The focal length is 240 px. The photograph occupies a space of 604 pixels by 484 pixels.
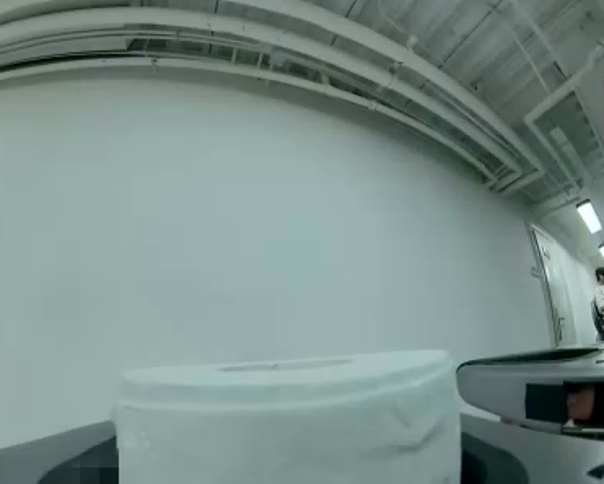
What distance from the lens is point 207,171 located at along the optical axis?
1.06 metres

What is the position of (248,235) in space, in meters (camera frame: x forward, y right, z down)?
(0.980, -0.214, -0.029)

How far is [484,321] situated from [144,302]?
1.87 meters

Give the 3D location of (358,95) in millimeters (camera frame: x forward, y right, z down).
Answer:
(1677, 401, -1051)

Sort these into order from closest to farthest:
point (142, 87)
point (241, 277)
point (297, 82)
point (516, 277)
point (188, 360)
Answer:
point (188, 360), point (241, 277), point (142, 87), point (297, 82), point (516, 277)

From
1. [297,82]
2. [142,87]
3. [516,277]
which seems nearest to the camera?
[142,87]

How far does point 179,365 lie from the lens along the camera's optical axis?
0.67m

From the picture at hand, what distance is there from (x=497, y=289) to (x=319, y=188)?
1.53m

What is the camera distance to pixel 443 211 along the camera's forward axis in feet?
5.41

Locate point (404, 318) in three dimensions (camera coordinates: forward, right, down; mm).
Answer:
(1099, 500, 354)

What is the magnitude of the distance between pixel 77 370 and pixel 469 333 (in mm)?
1882

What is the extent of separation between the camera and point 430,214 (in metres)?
1.56

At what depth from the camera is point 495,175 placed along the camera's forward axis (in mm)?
2233

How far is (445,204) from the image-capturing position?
170.4 cm

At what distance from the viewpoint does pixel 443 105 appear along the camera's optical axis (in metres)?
1.65

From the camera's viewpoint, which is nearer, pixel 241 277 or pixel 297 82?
pixel 241 277

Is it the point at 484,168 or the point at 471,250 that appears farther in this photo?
the point at 484,168

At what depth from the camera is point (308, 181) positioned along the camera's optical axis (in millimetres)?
1245

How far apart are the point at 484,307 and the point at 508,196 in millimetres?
1951

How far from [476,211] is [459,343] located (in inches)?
49.31

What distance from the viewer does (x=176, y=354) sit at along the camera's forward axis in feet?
2.24

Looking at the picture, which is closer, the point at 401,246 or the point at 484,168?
the point at 401,246

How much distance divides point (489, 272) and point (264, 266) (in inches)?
66.22
